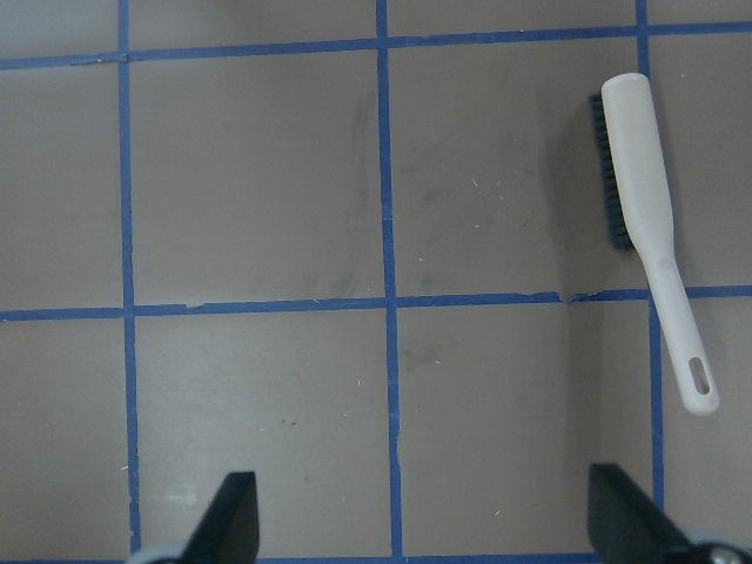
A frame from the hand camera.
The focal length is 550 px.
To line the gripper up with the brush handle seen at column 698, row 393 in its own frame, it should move 9 in to the right and 2 in down.
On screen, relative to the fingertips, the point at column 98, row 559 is lower.
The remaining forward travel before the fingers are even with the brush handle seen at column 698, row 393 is 9 in.
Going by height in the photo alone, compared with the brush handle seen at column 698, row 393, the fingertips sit lower.
